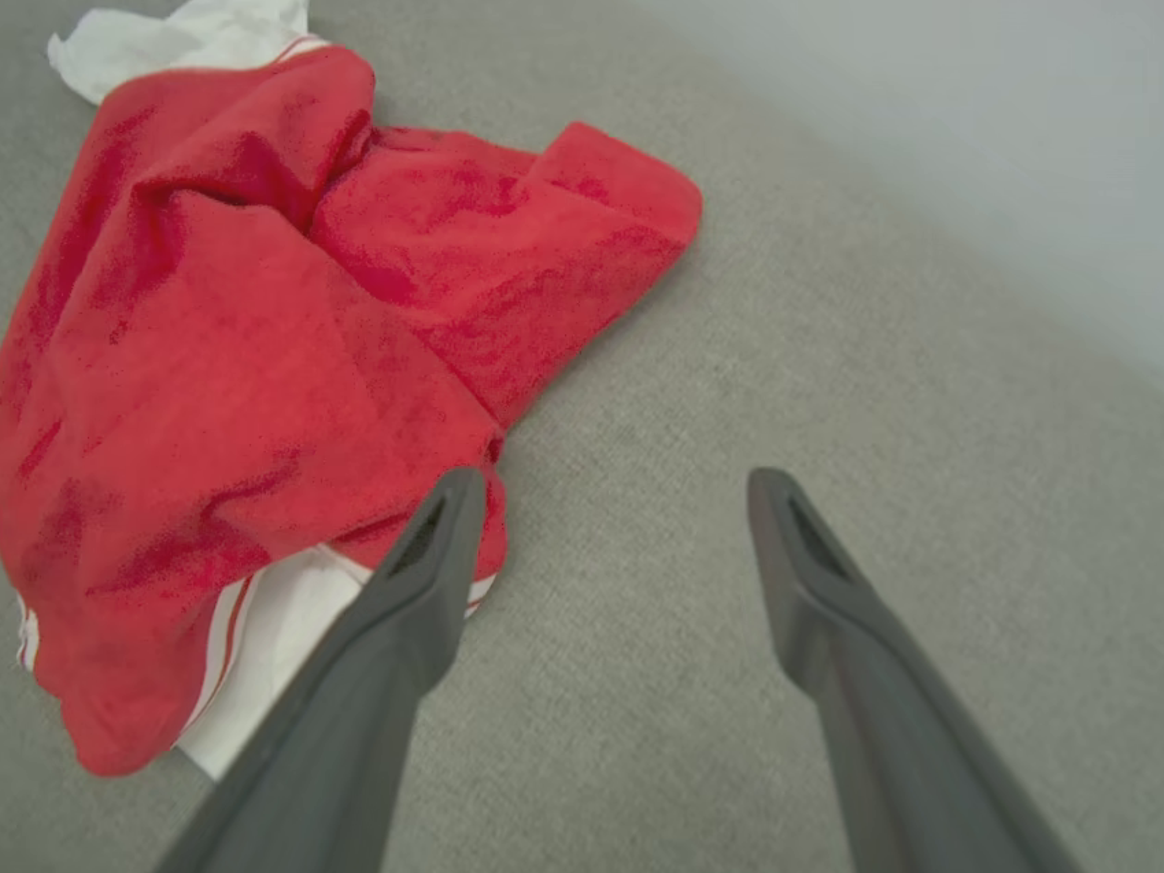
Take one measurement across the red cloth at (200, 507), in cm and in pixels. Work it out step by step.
Physical size ≈ 27.0 cm
Edges: (70, 731), (420, 130)
Size in the image = √((420 - 70)² + (731 - 130)²) = 695 px
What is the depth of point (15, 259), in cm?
26.7
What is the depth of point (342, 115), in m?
0.281
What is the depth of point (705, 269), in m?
0.325
